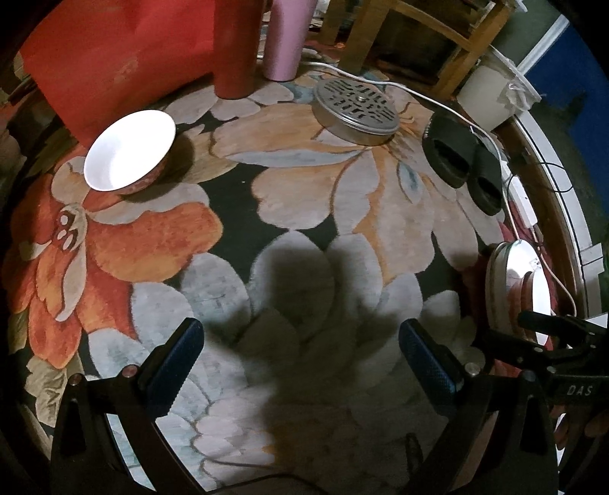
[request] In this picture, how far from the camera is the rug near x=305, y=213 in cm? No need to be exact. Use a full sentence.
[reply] From the viewpoint of this photo, the rug near x=305, y=213 is 25 cm away.
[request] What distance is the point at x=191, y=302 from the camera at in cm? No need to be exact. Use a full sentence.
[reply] The distance from the camera to the point at x=191, y=302 is 20 cm.
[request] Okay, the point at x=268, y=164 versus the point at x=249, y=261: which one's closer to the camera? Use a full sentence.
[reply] Between the point at x=249, y=261 and the point at x=268, y=164, the nearer to the camera turns out to be the point at x=249, y=261.
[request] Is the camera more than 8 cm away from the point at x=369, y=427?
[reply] yep
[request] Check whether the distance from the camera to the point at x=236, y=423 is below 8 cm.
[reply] nope
